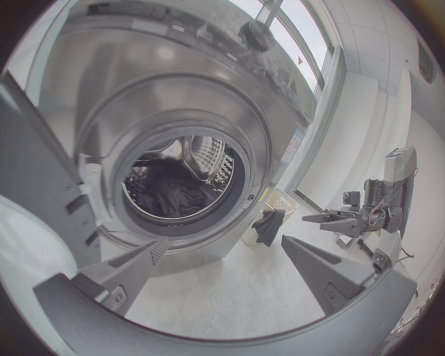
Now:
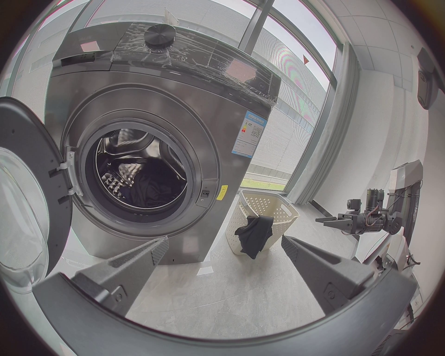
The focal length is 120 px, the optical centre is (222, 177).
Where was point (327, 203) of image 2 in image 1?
[311, 192]
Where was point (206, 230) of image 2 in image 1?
[240, 228]
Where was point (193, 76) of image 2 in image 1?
[276, 93]
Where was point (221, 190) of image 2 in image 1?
[263, 193]
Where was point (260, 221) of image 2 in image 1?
[276, 214]
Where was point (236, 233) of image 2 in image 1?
[253, 226]
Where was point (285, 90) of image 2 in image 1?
hidden
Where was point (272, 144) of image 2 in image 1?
hidden
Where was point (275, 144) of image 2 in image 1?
hidden
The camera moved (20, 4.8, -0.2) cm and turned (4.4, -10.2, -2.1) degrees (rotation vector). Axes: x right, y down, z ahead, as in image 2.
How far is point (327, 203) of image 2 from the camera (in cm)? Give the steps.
Match in image 1: (311, 192)
Lens distortion: too large to triangulate
Depth ≈ 163.9 cm
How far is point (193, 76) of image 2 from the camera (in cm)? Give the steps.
Match in image 1: (276, 93)
Lens distortion: too large to triangulate
Depth ≈ 18.3 cm
